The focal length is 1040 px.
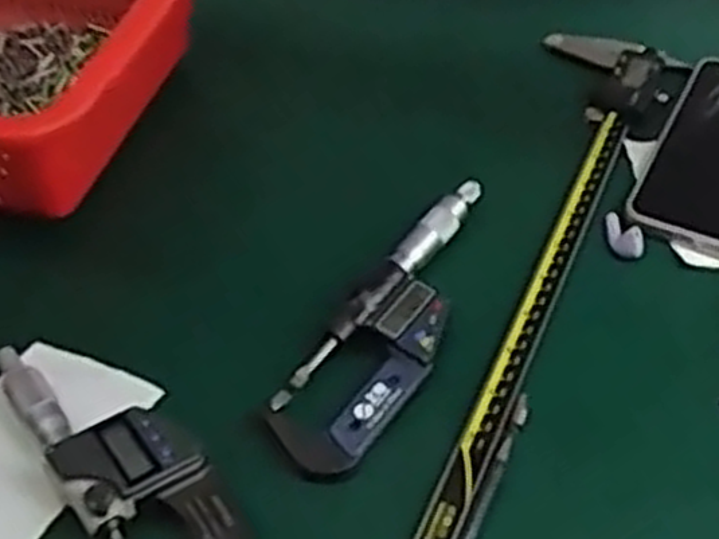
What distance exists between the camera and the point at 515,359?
0.50 metres

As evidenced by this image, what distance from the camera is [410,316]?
0.50m

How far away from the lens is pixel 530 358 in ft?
1.63

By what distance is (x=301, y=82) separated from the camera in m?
0.82

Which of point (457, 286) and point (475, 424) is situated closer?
point (475, 424)

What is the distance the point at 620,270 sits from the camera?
541 mm

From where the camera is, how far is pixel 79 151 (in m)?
0.56

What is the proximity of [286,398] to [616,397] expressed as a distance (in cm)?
15.3

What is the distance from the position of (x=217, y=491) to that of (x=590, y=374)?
7.07 inches

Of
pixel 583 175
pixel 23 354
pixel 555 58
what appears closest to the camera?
pixel 23 354

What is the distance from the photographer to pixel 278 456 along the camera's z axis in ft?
1.56

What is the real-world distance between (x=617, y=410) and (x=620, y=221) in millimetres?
125

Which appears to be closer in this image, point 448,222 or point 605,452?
point 605,452

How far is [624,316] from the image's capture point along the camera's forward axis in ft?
1.70

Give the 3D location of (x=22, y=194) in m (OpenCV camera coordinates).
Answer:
(-0.184, -0.042, 0.585)

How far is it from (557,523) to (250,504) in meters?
0.13

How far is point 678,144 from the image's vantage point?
32.72 inches

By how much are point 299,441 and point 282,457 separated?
0.043 feet

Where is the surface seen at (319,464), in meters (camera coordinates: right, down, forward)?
(-0.017, 0.084, 0.463)

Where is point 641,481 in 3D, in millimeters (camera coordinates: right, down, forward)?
(123, 92, 452)

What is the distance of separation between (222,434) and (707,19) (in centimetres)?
47.5

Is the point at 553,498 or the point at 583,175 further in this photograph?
the point at 583,175

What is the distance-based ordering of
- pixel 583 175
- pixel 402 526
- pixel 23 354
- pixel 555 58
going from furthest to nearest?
pixel 555 58 > pixel 583 175 > pixel 23 354 > pixel 402 526
